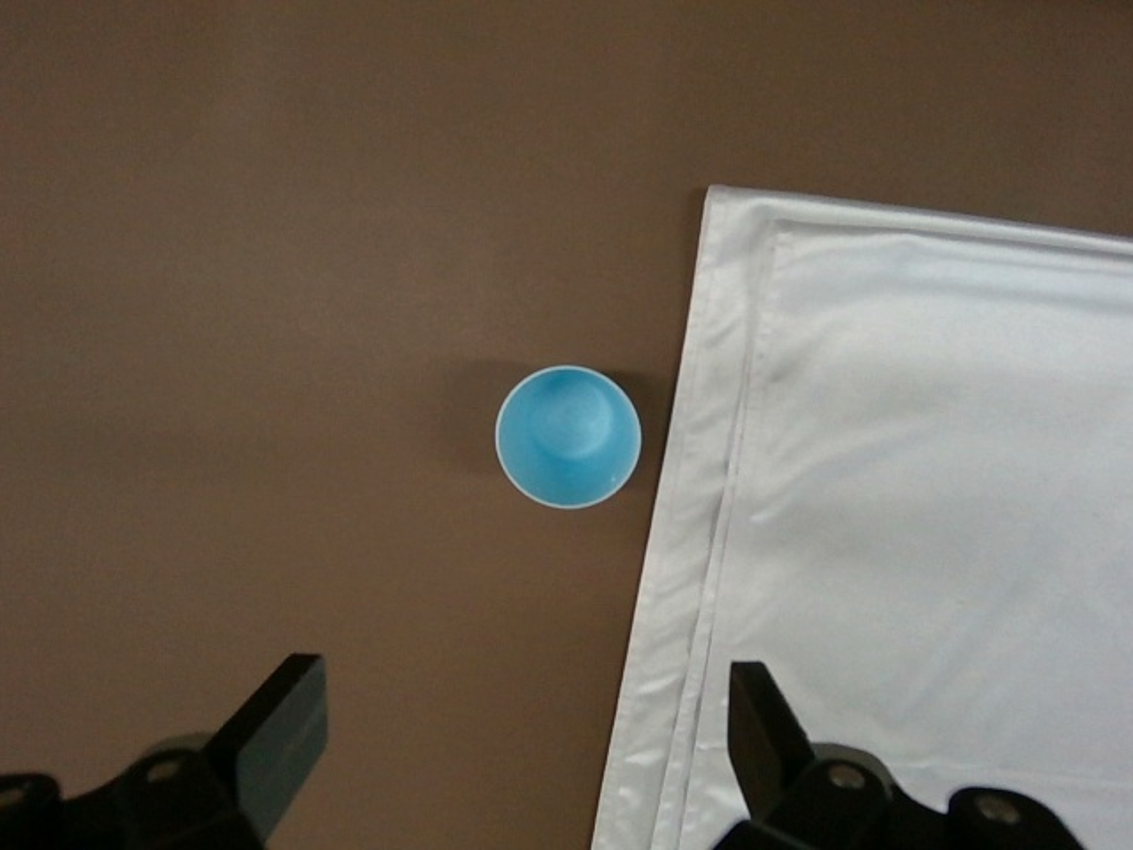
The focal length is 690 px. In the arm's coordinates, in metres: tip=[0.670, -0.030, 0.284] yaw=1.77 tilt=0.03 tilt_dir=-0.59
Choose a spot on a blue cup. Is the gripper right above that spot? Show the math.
Blue cup: at (569, 429)
Going straight down, the gripper lands at: (563, 499)
Offset right in the picture ≈ 0.002 m
Offset up in the picture ≈ 0.033 m
Picture right, in the arm's axes = (cos(yaw), sin(yaw)) = (cos(1.77), sin(1.77)) = (-0.198, 0.980)
Picture up, in the arm's axes = (-sin(yaw), cos(yaw)) = (-0.980, -0.198)
Move = offset right × picture right + offset up × picture up = 0.002 × (-0.198, 0.980) + 0.033 × (-0.980, -0.198) = (-0.033, -0.005) m
Target = tip + move = (0.670, -0.030) + (-0.033, -0.005) = (0.637, -0.035) m
Distance to move = √((-0.033)² + (-0.005)²) = 0.033 m
Lined up (within 0.02 m)? 0.033 ≥ 0.02, so no
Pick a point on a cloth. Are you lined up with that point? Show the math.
Cloth: at (894, 509)
Going straight down, the gripper lands at: (563, 499)
Offset right in the picture ≈ 0.213 m
Offset up in the picture ≈ -0.024 m
Picture right, in the arm's axes = (cos(yaw), sin(yaw)) = (cos(1.77), sin(1.77)) = (-0.198, 0.980)
Picture up, in the arm's axes = (-sin(yaw), cos(yaw)) = (-0.980, -0.198)
Move = offset right × picture right + offset up × picture up = 0.213 × (-0.198, 0.980) + (-0.024) × (-0.980, -0.198) = (-0.019, 0.213) m
Target = tip + move = (0.670, -0.030) + (-0.019, 0.213) = (0.651, 0.183) m
Distance to move = √((-0.019)² + 0.213²) = 0.214 m
Lined up (within 0.02 m)? 0.214 ≥ 0.02, so no
